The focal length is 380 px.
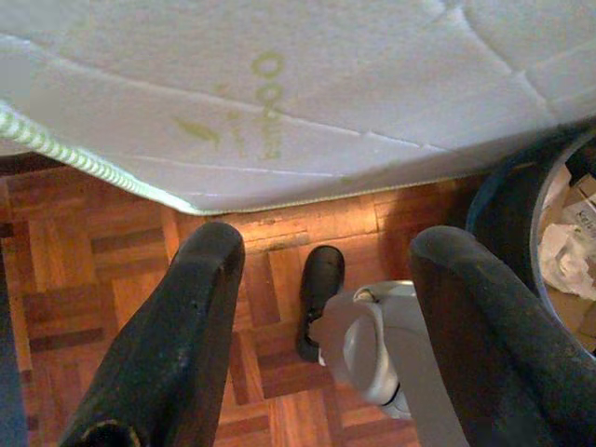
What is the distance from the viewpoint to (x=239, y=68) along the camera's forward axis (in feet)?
0.58

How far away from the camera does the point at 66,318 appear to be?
25.13 inches

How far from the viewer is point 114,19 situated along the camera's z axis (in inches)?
5.12

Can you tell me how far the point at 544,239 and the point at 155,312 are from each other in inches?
23.07

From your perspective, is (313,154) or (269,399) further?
(269,399)

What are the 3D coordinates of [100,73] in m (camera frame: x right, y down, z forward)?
(-0.086, -0.066, 0.162)

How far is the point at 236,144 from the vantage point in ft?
0.94

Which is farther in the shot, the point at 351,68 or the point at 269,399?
the point at 269,399

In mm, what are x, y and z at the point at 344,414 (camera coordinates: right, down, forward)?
(79, 333, 654)

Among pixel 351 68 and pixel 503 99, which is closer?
pixel 351 68

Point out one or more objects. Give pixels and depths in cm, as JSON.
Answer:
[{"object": "parquet floor", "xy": [85, 269], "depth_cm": 64.4}]

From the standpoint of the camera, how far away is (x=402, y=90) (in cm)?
23.9

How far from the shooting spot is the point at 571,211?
0.54m

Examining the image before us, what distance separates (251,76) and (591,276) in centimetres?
57.1

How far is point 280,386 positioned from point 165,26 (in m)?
0.62

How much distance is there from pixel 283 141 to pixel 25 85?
17.4 cm

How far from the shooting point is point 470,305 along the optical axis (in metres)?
0.07

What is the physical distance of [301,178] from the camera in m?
0.45
